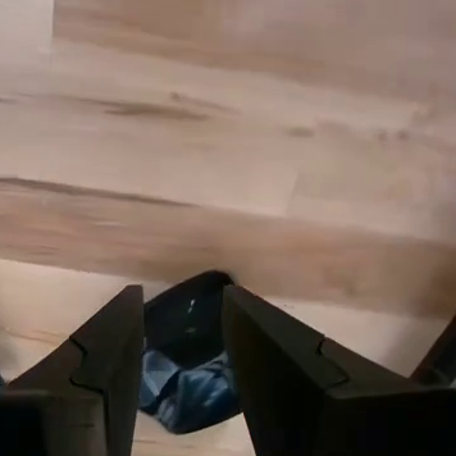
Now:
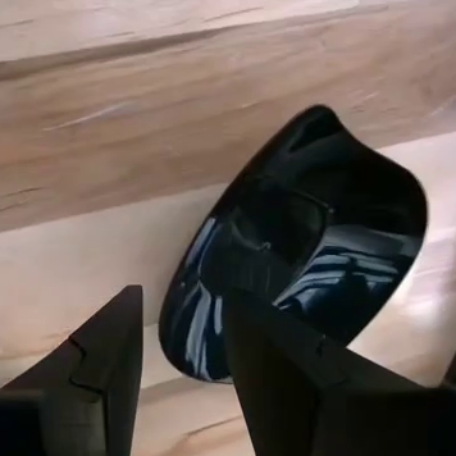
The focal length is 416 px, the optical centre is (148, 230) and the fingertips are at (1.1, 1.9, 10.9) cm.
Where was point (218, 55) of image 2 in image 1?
[188, 217]
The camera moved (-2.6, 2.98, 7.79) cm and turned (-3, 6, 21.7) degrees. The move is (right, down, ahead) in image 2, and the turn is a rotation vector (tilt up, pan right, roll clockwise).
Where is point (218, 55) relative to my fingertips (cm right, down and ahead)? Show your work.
Match in image 1: (188, 217)
Lens distortion: small
With the camera's turn undone = (188, 217) rotated by (3, -6, -21.7) degrees = (134, 190)
Shift in y = 190 − 55 = 135 px
Pixels from centre = 190 − 230 = -40 px
Depth = (focal length × move down − pixels from centre × move ahead) ÷ shift = (416 × 2.98 − (-40) × 7.79) ÷ 135 = (1239.68 − (-311.6)) ÷ 135 = 1551.28 ÷ 135 = 11.5 cm
Right of the camera = (x − centre x) × depth ÷ focal length = (218 − 148) × 11.5 ÷ 416 = 1.9 cm
Down from the camera = (y − centre y) × depth ÷ focal length = (55 − 230) × 11.5 ÷ 416 = -4.8 cm
From the fingertips = (right, down, depth) − fingertips = (1.9, -4.8, 11.5) − (1.1, 1.9, 10.9) = (0.8, -6.7, 0.6) cm
Between the fingers? no
